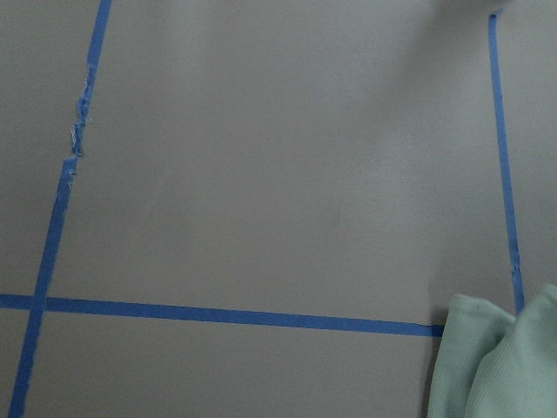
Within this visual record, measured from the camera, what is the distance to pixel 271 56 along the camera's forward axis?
38.3 centimetres

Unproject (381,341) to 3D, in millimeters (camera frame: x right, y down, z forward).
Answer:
(83, 106, 329)

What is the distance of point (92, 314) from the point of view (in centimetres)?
29.6

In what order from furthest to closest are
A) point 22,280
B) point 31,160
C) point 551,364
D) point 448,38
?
point 448,38
point 551,364
point 31,160
point 22,280

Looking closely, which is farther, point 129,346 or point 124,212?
point 124,212

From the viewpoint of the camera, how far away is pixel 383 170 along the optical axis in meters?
0.37

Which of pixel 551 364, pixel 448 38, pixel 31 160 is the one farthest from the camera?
pixel 448 38

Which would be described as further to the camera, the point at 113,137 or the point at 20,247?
the point at 113,137

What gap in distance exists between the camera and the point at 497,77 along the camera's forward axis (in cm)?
42.6

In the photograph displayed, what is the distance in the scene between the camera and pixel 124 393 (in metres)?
0.29

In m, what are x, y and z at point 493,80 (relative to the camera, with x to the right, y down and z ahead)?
(0.224, -0.137, 0.423)

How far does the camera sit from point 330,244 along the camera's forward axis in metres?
0.34

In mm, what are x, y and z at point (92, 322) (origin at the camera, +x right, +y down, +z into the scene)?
(-136, 81, 295)

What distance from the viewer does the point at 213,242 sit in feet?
1.07

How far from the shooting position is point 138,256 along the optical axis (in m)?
0.31

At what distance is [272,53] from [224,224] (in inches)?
6.81

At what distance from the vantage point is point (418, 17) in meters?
0.43

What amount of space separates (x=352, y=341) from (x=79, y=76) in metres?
0.32

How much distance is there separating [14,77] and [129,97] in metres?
0.09

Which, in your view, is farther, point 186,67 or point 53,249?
point 186,67

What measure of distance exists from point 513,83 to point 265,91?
26.7cm

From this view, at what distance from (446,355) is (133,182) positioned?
293mm

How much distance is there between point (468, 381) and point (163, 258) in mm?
266
